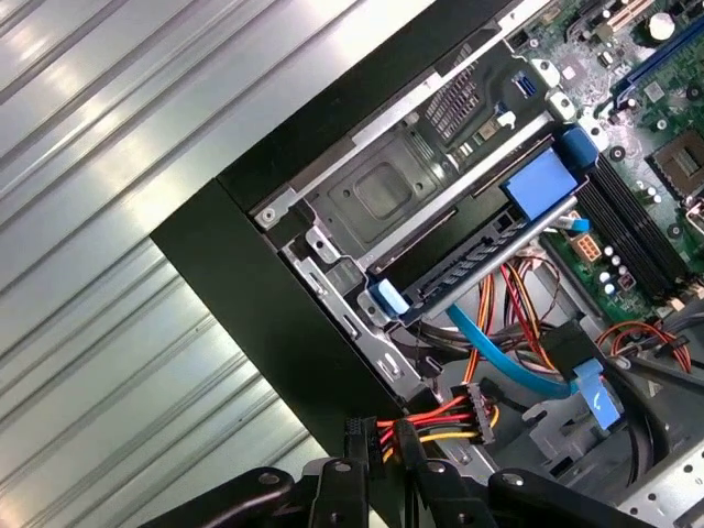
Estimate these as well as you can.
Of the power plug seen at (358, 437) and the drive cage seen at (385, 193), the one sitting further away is the drive cage.
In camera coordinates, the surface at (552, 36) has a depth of 32.3 centimetres.
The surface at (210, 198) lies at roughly 17.0 centimetres from the camera.
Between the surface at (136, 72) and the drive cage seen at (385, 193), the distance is 21.8 centimetres.
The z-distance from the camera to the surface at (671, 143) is 32.7 centimetres.
